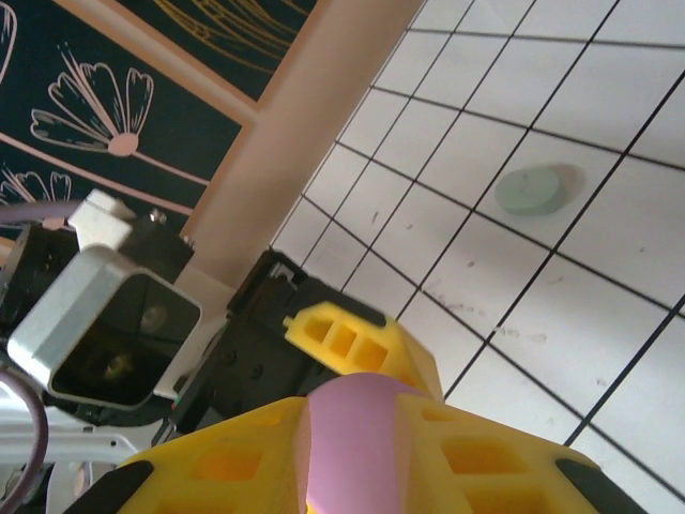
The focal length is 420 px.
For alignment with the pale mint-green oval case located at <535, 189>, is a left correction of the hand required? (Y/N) N
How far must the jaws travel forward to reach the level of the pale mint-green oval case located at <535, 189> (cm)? roughly 29.8 cm
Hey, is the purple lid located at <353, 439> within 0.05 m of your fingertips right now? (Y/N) Y
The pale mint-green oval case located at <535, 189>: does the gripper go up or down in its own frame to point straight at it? down
